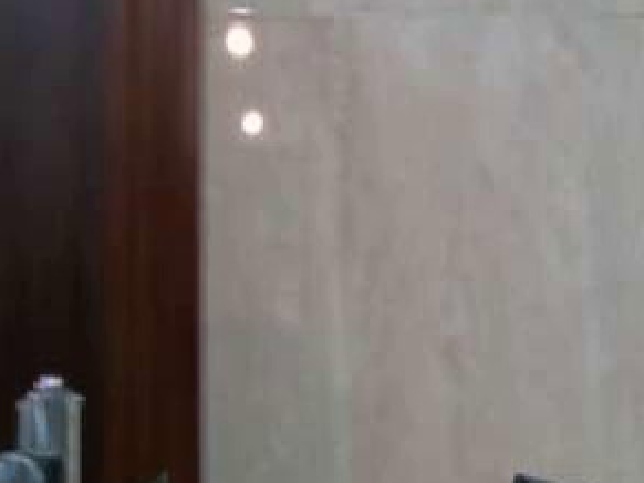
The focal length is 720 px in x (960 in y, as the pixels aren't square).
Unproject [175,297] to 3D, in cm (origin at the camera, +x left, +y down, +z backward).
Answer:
(8.3, 2.4, -40.4)

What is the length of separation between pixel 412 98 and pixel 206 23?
132 millimetres

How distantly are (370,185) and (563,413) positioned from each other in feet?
0.507

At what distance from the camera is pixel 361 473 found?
41.9 cm

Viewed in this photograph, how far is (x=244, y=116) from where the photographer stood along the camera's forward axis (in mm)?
439

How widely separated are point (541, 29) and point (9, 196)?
37.7 centimetres

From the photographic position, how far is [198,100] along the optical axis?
416mm

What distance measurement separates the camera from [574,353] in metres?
0.435

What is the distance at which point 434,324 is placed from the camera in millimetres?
432

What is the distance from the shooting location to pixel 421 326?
1.415 feet

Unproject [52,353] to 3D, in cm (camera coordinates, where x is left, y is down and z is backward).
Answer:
(19.3, 6.0, -50.6)

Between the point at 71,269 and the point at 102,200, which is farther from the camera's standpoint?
the point at 71,269

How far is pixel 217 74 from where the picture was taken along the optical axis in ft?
1.445

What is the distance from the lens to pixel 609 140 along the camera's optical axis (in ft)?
1.482

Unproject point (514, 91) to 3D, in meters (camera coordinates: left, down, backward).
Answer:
(-0.120, -0.070, -0.451)

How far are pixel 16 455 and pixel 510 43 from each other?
1.219 ft

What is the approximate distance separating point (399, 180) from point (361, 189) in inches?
0.93

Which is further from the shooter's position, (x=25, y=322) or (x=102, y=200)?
(x=25, y=322)

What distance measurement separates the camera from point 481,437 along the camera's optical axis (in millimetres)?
426

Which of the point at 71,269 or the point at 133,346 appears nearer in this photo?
the point at 133,346

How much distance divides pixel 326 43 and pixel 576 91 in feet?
0.521
